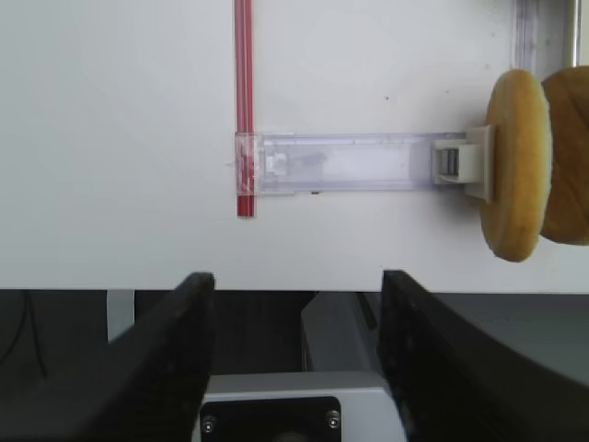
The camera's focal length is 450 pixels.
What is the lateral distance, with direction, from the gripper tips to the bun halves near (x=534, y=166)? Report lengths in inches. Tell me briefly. Looks like 3.7in to the right.
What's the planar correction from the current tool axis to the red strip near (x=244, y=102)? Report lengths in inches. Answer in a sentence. It's 1.2in to the left and 1.0in up in the gripper's frame.
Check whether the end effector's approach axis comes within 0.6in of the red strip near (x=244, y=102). no
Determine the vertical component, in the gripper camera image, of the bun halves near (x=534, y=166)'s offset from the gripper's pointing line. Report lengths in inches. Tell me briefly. A correction of 0.7in up.
